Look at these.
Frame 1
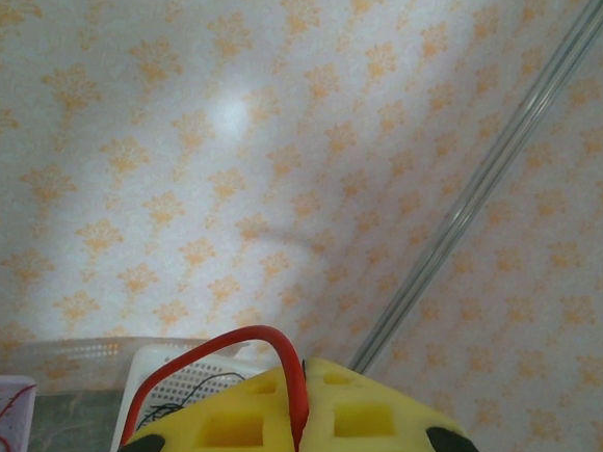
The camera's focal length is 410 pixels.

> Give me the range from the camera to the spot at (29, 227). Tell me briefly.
20.0in from the camera.
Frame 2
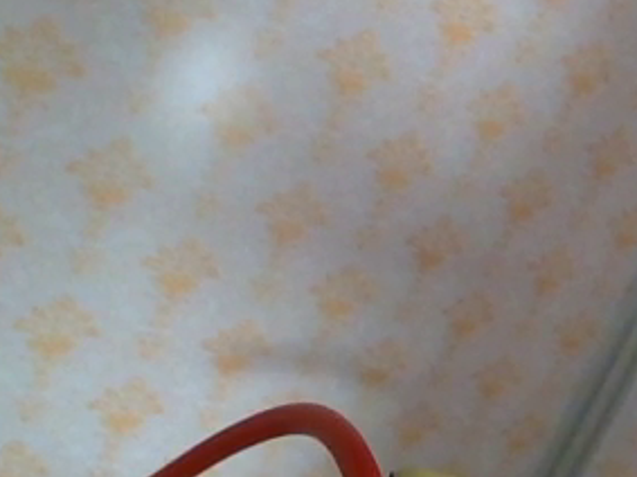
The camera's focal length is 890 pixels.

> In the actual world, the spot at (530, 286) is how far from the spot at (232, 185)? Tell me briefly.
Around 12.9in.
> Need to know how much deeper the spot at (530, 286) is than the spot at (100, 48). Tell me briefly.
The spot at (530, 286) is 10.4in farther back.
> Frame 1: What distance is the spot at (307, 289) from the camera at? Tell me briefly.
Looks like 30.9in.
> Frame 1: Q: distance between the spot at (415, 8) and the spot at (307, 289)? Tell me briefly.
Around 19.6in, point to point.
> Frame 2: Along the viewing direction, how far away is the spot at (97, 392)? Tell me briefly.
Estimated at 26.8in.
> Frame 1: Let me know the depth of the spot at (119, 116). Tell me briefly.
That's 19.1in.
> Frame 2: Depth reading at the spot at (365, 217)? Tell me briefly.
Maybe 27.9in.
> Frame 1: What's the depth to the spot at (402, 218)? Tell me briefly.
31.2in from the camera.
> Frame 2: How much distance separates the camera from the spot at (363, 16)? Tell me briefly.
Its depth is about 24.7in.
